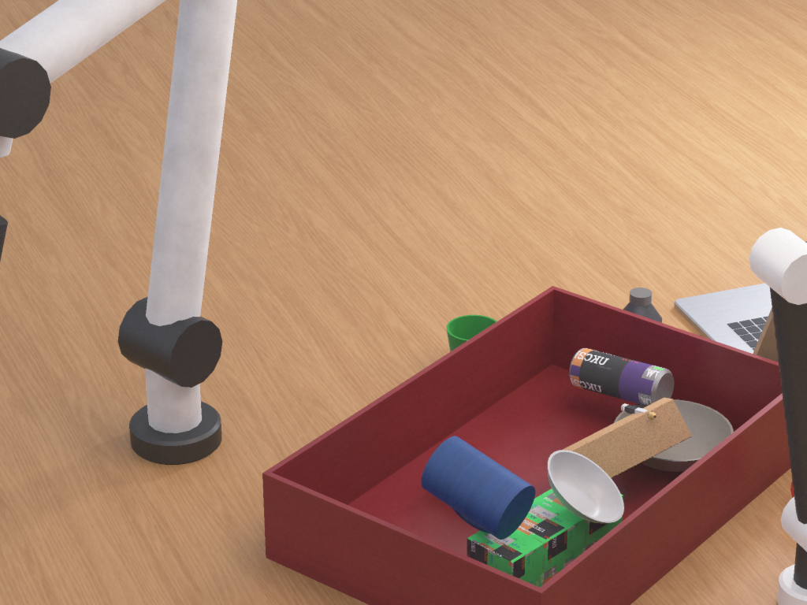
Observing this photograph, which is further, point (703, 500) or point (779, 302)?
point (703, 500)

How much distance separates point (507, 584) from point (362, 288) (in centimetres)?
93.9

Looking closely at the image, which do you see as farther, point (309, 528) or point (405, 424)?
point (405, 424)

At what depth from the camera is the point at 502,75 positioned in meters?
4.07

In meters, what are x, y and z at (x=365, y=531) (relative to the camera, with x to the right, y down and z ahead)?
(-0.044, 0.262, 2.598)

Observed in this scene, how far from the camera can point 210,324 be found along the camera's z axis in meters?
2.87

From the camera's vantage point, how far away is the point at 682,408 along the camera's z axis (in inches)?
116.77

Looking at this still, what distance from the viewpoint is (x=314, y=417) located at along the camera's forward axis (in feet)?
9.91

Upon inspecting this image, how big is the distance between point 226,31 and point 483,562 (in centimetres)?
70.8

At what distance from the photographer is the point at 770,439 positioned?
2.82 metres

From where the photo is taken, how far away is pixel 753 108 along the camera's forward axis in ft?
12.90

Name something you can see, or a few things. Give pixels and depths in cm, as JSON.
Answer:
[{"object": "mug", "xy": [477, 488], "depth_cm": 256.4}, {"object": "box", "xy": [634, 438], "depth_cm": 278.7}]

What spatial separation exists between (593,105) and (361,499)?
1.31 m

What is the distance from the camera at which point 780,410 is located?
9.261 ft

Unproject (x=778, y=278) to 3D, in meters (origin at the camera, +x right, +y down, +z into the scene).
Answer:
(0.391, -0.025, 2.370)

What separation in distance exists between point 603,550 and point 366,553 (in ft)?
0.90

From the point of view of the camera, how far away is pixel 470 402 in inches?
117.77

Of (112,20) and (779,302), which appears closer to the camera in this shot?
(779,302)
